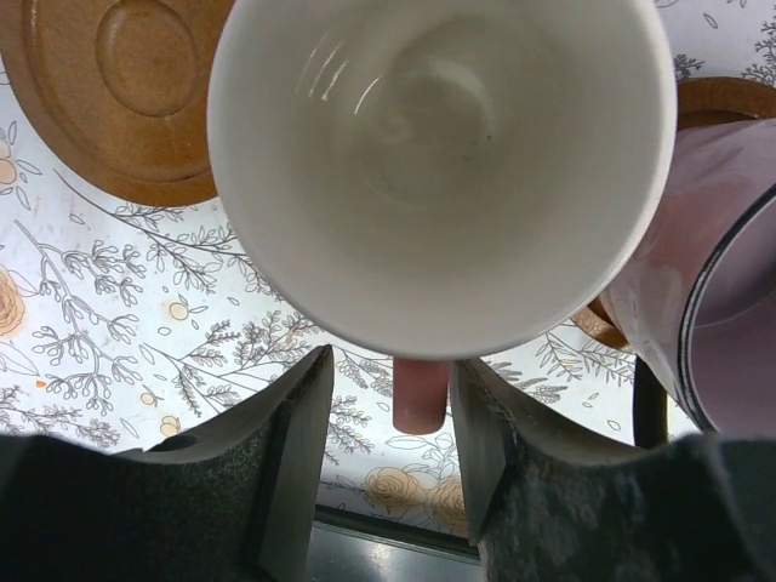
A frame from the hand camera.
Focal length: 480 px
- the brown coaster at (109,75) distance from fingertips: 15 cm
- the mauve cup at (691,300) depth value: 11 cm
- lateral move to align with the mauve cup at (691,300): right by 7 cm
